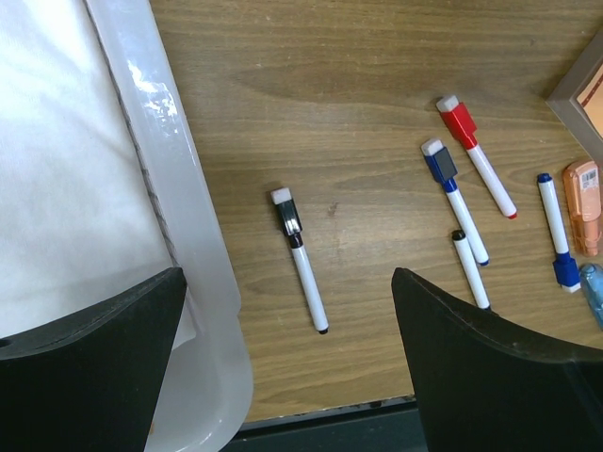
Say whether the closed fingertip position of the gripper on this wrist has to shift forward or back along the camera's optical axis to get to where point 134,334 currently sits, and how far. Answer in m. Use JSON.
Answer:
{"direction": "back", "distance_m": 0.044}

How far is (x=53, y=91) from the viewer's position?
0.121 m

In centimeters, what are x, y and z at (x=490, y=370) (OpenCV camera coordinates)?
(3.7, 2.8, 7.3)

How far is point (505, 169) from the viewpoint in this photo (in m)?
0.286

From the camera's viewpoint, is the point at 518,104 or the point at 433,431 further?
the point at 518,104

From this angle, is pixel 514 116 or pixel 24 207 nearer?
pixel 24 207

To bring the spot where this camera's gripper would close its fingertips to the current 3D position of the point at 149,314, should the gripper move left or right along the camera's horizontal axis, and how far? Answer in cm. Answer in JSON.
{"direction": "left", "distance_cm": 4.2}

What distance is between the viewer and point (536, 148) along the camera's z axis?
0.288 meters

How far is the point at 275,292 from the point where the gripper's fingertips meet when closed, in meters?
0.117

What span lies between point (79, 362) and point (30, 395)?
0.046 feet

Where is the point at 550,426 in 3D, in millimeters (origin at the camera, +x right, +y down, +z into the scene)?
(40, 32, 59)

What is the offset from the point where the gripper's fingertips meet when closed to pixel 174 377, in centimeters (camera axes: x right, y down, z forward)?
(-5.4, 5.0, 2.3)

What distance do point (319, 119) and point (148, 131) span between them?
13.8 cm

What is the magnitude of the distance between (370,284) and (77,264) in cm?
20.1

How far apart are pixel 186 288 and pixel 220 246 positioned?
25mm

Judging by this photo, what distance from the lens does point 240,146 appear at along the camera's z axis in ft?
0.767

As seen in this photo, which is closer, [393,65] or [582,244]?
[393,65]

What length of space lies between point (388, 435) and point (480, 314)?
274mm

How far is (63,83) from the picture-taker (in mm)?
123

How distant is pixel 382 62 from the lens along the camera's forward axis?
0.799 ft

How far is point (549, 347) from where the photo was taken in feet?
0.226

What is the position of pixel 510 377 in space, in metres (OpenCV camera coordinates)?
(0.037, 0.026, 0.065)

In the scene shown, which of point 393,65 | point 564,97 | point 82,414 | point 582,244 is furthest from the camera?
point 582,244

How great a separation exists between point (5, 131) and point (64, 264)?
4.6cm

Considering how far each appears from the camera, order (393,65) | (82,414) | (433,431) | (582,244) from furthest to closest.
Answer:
(582,244) > (393,65) > (433,431) > (82,414)

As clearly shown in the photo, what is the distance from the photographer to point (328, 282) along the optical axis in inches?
10.65

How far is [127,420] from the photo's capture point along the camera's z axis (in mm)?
102
